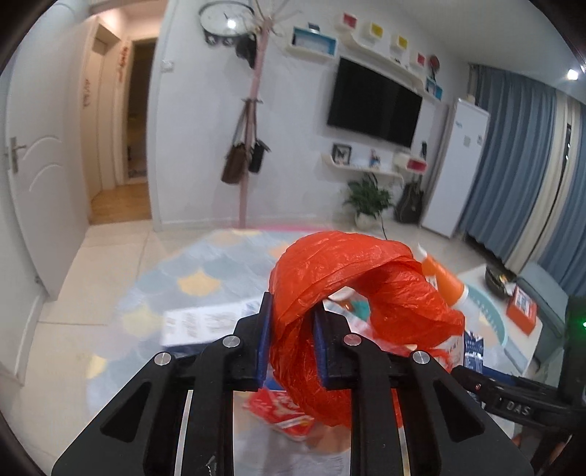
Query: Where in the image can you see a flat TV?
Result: column 373, row 102
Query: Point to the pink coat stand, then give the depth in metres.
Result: column 259, row 67, 1.1 meters
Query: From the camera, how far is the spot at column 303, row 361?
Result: The camera is 0.1 meters from the spot at column 303, row 361.
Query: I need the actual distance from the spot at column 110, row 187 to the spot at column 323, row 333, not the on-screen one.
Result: Somewhere around 3.3 meters.
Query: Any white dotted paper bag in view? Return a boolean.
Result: False
